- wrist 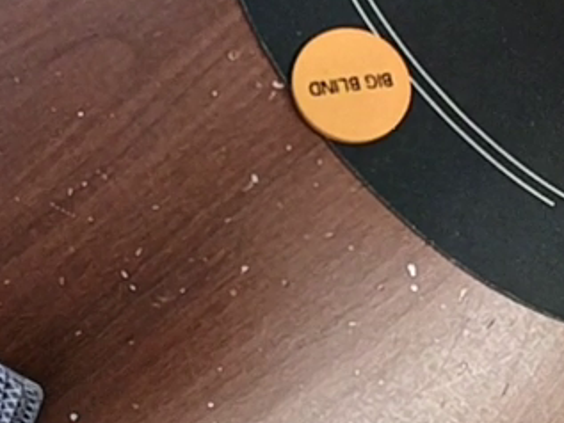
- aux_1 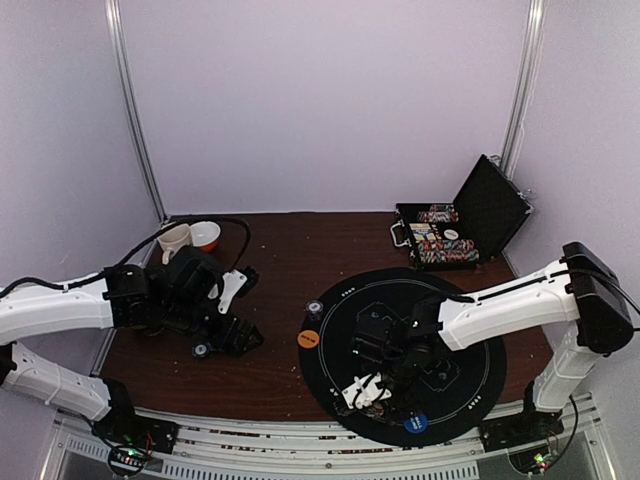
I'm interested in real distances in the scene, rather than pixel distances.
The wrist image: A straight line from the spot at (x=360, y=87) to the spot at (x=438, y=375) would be 4.7 inches long.
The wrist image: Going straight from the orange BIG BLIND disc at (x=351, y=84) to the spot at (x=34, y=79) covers 5.1 inches.
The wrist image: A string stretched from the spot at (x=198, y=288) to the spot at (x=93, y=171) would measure 2.4 inches.
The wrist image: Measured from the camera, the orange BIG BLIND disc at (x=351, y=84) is 9.2 inches away.
